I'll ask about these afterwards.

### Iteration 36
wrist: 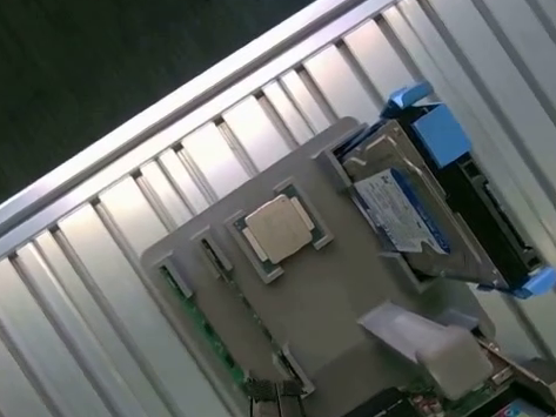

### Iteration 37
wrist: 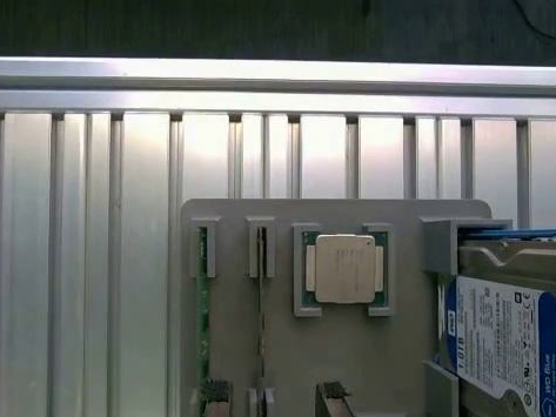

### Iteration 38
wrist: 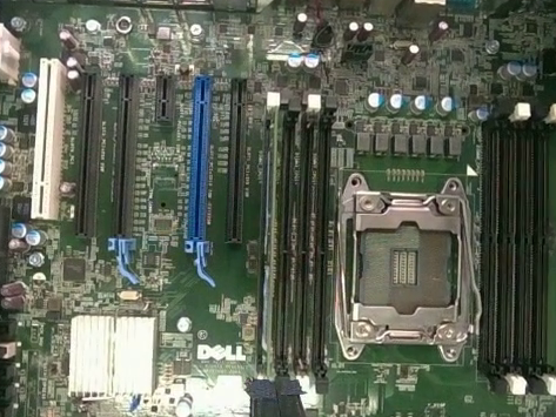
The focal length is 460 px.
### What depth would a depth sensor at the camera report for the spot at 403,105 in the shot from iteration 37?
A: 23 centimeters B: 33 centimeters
B: 33 centimeters

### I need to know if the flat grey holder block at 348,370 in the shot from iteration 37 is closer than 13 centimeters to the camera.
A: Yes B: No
B: No

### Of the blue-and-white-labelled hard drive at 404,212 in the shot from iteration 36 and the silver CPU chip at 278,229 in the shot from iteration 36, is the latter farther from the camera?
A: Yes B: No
A: Yes

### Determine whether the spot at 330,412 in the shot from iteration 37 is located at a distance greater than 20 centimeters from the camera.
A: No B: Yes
A: No

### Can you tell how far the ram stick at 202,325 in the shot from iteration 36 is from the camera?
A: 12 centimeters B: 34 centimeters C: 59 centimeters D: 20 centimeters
B: 34 centimeters

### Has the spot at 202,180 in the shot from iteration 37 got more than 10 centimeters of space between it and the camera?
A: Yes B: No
A: Yes

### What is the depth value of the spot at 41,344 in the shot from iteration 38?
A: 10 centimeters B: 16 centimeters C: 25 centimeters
C: 25 centimeters

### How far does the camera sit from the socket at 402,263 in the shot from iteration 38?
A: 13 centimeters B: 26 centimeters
B: 26 centimeters

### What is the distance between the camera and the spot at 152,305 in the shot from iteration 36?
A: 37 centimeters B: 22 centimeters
A: 37 centimeters

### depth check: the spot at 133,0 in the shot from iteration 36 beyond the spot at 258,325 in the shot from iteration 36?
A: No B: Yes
B: Yes

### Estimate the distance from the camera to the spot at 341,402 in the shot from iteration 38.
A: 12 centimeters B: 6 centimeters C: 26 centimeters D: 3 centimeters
C: 26 centimeters

